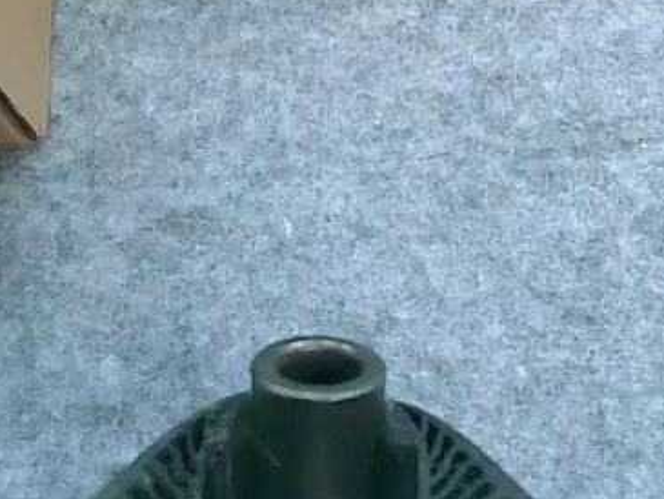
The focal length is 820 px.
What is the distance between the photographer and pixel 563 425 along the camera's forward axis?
0.170 metres

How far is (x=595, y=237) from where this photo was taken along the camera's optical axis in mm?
183

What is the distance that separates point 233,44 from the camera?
210 millimetres

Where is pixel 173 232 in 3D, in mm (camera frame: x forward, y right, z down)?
(193, -36, -4)

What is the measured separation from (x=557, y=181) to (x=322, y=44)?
0.067 m

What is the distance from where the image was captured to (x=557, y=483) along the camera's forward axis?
16.6cm

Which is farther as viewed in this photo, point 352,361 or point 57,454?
point 57,454

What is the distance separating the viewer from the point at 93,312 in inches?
7.41

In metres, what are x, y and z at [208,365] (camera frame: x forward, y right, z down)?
(0.181, -0.027, 0.025)

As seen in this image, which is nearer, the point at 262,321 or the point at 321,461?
the point at 321,461

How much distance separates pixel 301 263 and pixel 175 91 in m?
0.055

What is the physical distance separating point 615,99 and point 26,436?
15.3 cm

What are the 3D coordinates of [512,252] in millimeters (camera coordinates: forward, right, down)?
(184, 41, 1)

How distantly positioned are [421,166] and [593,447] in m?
0.073

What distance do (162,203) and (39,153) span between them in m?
0.034

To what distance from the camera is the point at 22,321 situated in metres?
0.189

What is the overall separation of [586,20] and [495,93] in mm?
31

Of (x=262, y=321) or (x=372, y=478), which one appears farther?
(x=262, y=321)

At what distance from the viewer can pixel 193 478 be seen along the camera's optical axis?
106 mm

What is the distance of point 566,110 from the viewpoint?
7.69 inches

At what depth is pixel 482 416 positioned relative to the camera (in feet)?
0.565
